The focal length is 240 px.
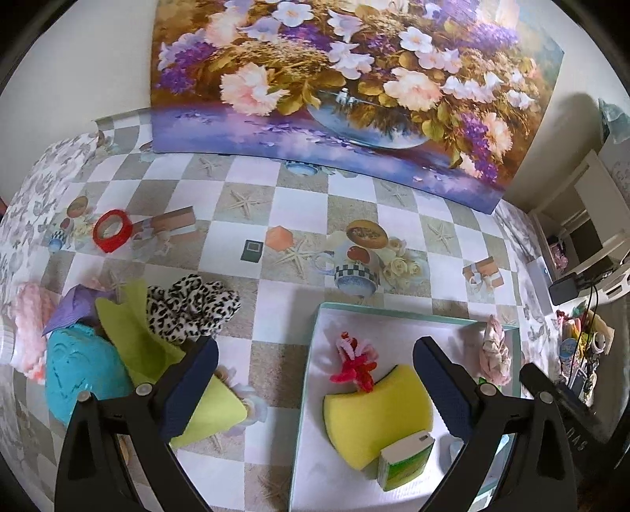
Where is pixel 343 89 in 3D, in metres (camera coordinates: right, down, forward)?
(0.036, -0.221, 0.233)

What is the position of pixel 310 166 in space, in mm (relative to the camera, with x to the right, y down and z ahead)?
(-5, -146, 316)

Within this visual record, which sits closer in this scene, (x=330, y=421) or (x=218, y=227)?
(x=330, y=421)

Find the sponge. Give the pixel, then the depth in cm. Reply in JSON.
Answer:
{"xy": [377, 410], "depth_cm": 17.5}

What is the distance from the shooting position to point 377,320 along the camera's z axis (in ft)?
0.77

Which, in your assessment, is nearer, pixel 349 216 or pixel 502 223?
pixel 349 216

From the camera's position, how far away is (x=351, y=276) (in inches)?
10.14

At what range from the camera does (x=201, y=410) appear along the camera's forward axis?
0.531 feet

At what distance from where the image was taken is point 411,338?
23.6 cm

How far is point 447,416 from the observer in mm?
70

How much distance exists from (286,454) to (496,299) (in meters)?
0.35

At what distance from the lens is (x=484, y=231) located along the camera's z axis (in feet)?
1.10

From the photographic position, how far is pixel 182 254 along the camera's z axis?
233 mm

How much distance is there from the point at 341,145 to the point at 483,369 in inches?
13.13

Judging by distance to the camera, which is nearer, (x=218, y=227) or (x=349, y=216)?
(x=218, y=227)

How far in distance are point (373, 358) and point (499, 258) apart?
0.30 m

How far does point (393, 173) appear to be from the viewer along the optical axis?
1.052 feet

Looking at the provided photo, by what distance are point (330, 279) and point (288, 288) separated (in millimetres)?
44

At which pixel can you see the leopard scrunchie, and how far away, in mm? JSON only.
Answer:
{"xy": [189, 307], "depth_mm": 185}
